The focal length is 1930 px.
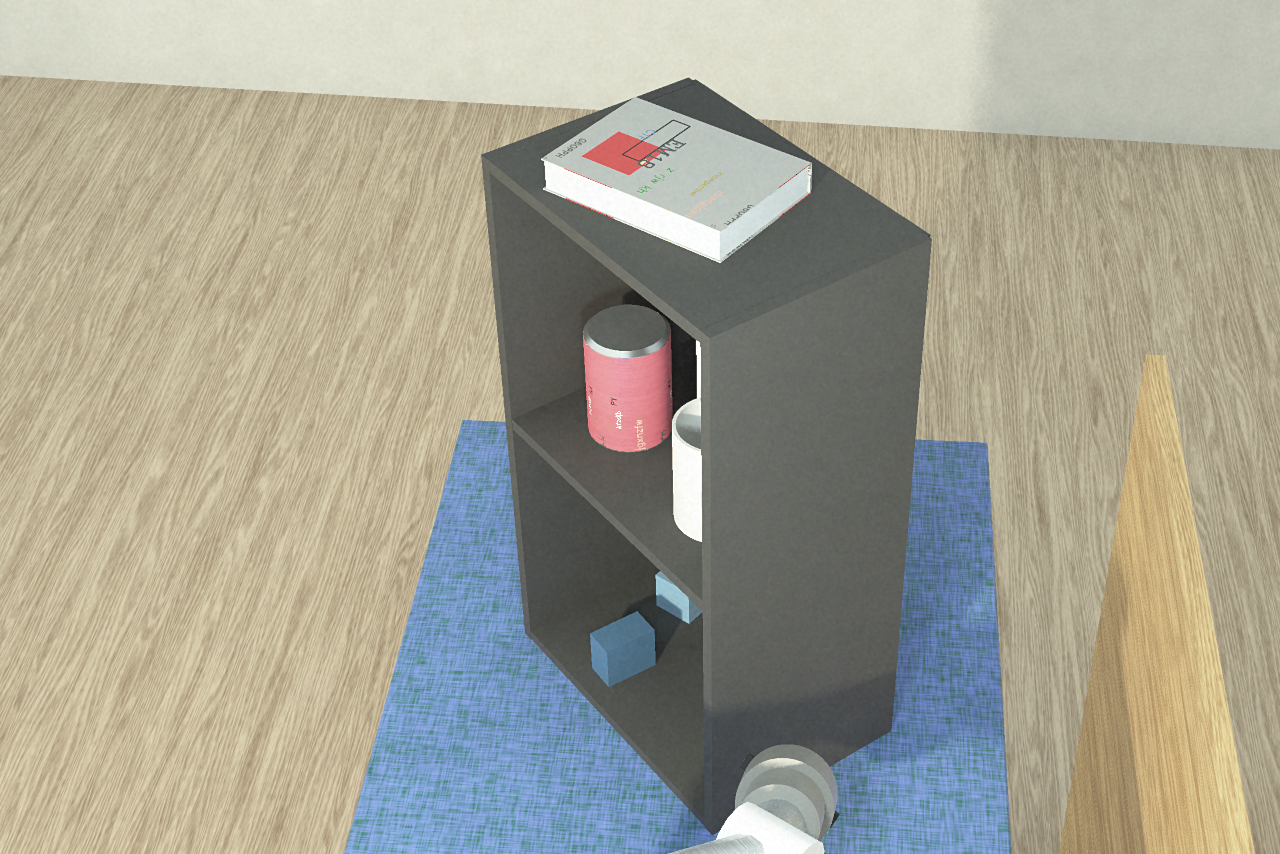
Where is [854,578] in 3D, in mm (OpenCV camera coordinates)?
(179, 126, 1610)

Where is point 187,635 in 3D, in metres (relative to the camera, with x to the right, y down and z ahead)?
(-0.700, 0.323, 2.983)

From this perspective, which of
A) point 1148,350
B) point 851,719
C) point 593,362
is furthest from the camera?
point 1148,350

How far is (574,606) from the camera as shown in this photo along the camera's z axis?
1.89m

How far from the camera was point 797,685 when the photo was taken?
1.64 m

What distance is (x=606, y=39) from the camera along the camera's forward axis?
408.3 cm

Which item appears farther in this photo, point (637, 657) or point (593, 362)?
point (637, 657)

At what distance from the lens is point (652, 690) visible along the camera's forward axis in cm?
180.9

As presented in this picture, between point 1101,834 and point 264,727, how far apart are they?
49.53 inches

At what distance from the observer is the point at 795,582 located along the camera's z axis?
1562 mm

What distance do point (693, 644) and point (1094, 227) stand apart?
2193mm

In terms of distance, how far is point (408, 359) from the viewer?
351.6 cm

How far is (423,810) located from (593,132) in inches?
24.76

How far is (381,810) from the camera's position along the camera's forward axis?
172.1cm

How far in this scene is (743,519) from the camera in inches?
58.17

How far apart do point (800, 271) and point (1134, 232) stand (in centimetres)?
252.6

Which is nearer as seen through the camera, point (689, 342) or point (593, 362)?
point (593, 362)
